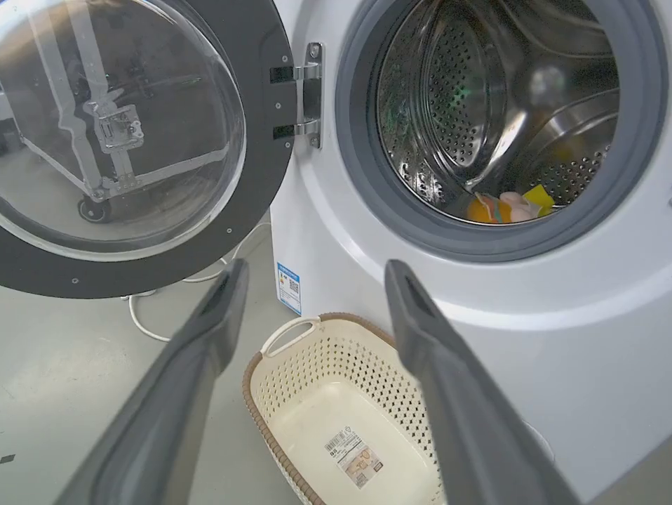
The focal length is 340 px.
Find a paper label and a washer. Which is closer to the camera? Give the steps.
Paper label: pixel (356, 458), depth ~ 54.0 cm
Washer: pixel (272, 100), depth ~ 45.7 cm
Depths: 45.7 < 54.0
Closer: washer
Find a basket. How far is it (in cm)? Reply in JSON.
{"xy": [332, 392], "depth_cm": 63.8}
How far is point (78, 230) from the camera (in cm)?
37.9
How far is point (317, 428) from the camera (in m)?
0.580
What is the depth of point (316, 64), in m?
0.467
